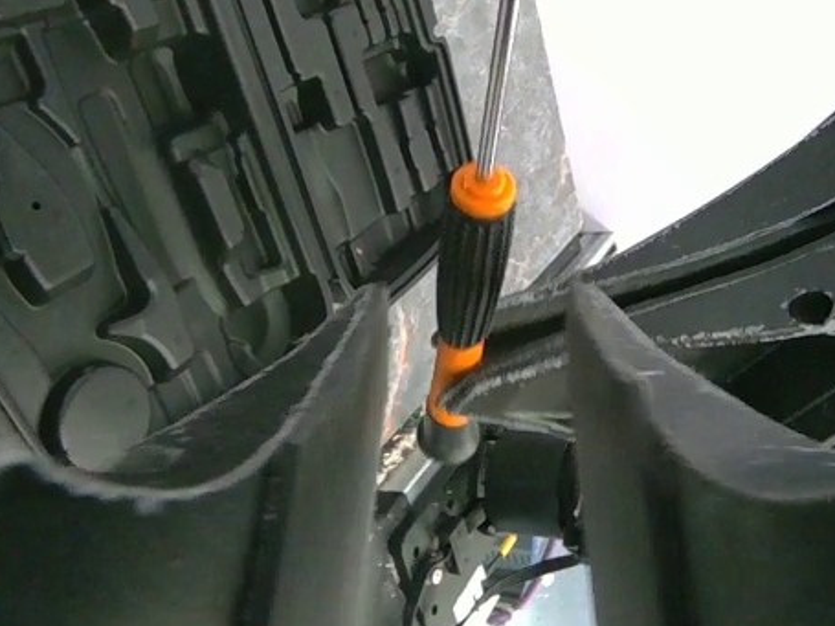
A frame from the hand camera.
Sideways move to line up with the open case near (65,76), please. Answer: left by 14.5 cm
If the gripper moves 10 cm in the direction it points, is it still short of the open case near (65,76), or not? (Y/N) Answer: Y
